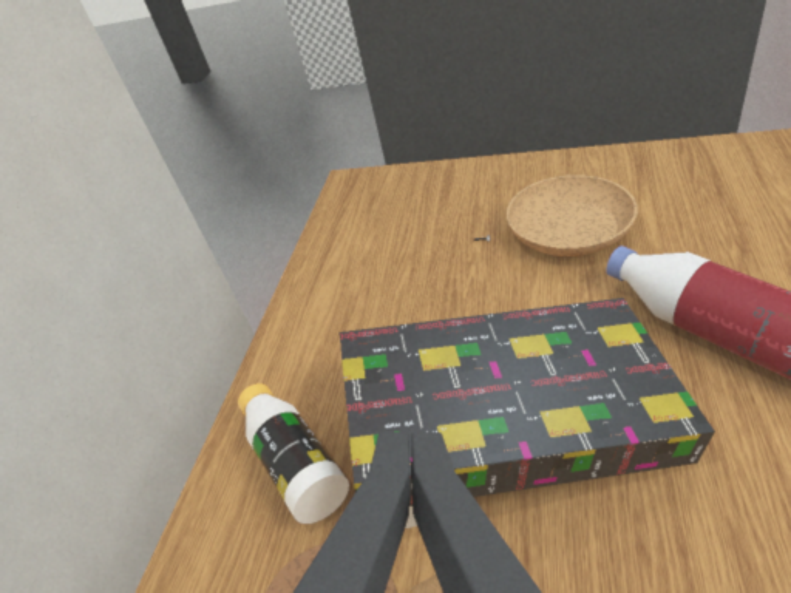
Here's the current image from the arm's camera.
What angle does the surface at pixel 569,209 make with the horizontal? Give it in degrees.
1
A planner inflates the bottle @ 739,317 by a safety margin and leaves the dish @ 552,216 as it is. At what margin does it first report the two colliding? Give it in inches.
1.0
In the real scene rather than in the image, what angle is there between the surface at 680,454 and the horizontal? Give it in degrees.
90
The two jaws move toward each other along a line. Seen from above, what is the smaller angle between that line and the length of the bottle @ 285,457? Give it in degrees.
55
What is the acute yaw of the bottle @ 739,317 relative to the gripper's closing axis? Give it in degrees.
49
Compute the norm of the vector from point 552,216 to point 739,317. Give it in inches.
10.0
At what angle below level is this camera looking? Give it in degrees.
41
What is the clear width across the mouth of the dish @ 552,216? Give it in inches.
5.1
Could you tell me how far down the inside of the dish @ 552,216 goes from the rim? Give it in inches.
0.9
